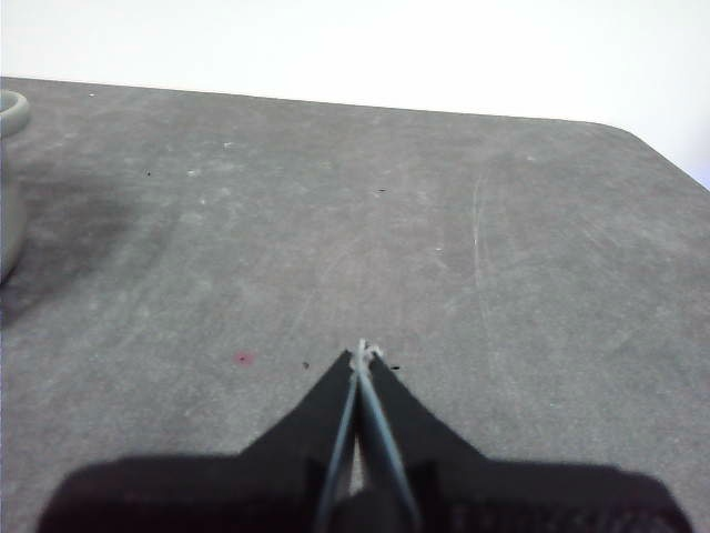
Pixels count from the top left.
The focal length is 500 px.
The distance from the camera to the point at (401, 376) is 0.29 metres.
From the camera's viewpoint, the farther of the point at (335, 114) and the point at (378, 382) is the point at (335, 114).
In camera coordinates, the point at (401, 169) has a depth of 0.54 metres.
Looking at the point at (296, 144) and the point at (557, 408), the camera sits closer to the point at (557, 408).
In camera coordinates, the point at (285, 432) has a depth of 0.09 metres.
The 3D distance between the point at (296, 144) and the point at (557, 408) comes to 0.41 metres.
